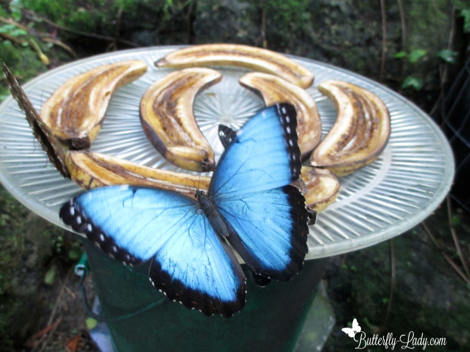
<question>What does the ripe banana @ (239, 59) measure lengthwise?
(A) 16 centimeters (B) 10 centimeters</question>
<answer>(A)</answer>
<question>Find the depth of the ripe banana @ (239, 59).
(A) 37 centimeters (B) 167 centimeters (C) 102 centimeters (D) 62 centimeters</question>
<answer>(D)</answer>
